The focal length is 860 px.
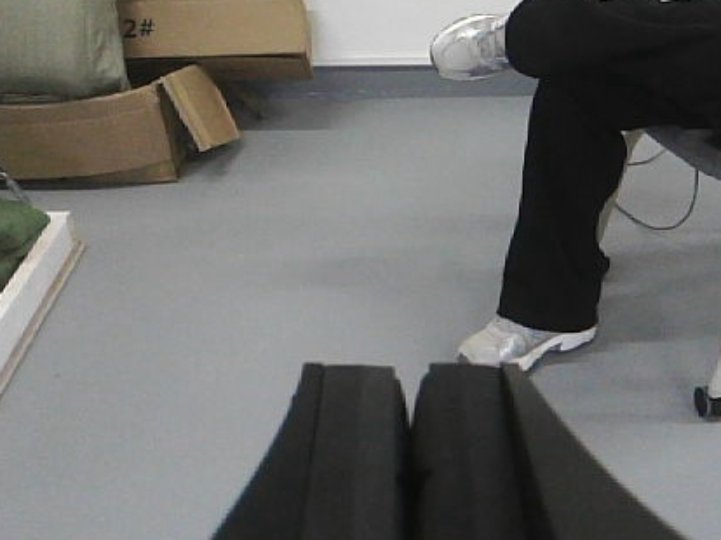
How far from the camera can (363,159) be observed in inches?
90.39

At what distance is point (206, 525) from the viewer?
1.274m

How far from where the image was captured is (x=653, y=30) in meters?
1.072

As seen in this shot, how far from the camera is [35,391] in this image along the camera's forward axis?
1540 millimetres

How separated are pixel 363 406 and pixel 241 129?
7.961 feet

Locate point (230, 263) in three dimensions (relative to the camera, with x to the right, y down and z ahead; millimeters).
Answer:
(-276, -14, 1871)

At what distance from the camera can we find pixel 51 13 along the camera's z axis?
1968 millimetres

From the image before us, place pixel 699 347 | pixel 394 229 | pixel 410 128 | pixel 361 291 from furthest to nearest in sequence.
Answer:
pixel 410 128 > pixel 394 229 > pixel 361 291 > pixel 699 347

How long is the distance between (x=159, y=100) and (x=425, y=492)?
210.0 centimetres

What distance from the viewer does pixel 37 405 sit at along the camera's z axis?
1510 millimetres

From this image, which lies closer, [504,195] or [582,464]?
[582,464]

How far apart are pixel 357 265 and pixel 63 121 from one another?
2.591ft

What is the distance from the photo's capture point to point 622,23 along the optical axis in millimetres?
1129

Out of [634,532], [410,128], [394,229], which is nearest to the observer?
[634,532]

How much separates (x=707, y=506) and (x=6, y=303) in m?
1.214

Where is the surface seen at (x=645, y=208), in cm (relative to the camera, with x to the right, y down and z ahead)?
(67.5, -14.5, 201.4)

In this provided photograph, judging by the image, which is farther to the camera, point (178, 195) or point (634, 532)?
point (178, 195)

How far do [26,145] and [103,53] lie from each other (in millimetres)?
290

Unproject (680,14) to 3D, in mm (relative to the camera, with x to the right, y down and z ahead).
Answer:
(407, -325, 1064)

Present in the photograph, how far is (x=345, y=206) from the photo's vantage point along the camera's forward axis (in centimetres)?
207.3

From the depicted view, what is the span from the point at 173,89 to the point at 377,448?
2.109 metres

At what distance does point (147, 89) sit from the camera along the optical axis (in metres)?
2.063

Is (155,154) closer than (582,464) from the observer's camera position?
No
